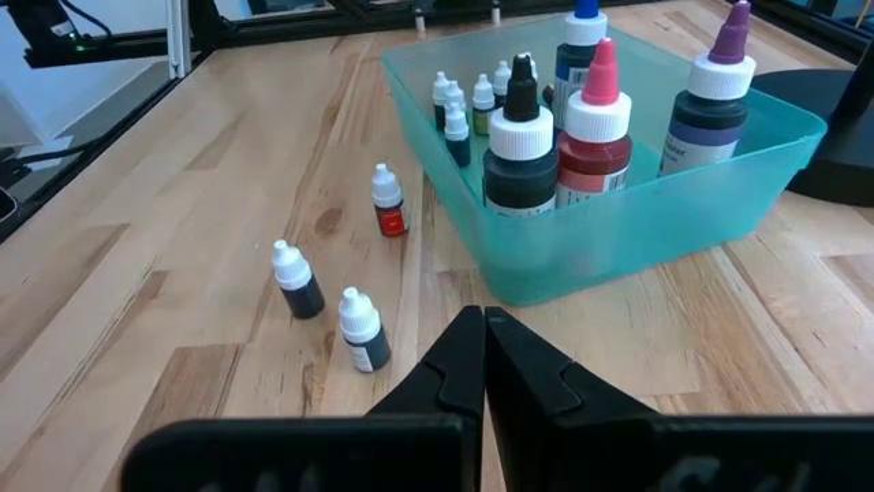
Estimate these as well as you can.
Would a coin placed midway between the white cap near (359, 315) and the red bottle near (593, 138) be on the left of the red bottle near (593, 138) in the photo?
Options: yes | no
yes
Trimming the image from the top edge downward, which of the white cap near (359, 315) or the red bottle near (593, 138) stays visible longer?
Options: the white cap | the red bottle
the white cap
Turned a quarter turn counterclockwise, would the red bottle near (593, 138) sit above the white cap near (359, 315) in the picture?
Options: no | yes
yes
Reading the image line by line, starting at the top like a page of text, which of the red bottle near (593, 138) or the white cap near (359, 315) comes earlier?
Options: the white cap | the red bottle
the red bottle
